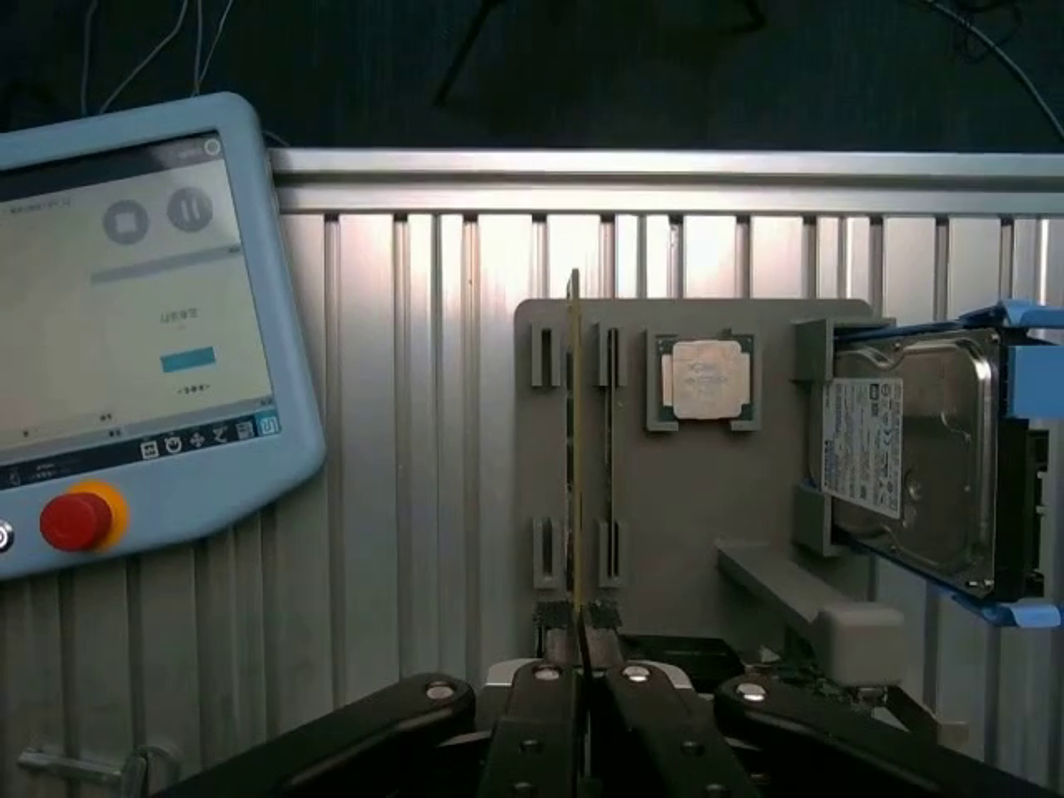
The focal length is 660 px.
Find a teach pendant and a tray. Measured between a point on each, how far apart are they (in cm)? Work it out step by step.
Teach pendant: at (135, 333), depth ≈ 34.6 cm
Tray: at (665, 551), depth ≈ 38.1 cm
Difference across the image ≈ 31.4 cm
Depth difference = 38.1 - 34.6 = 3.5 cm
Straight-line distance = √(difference across the image² + depth difference²) = √(31.4² + 3.5²) = 31.6 cm
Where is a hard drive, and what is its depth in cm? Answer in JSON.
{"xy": [915, 458], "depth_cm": 27.4}
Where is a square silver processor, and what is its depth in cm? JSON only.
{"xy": [707, 379], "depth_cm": 36.4}
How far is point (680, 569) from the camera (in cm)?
38.2
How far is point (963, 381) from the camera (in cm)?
24.3
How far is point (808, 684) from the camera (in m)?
0.32
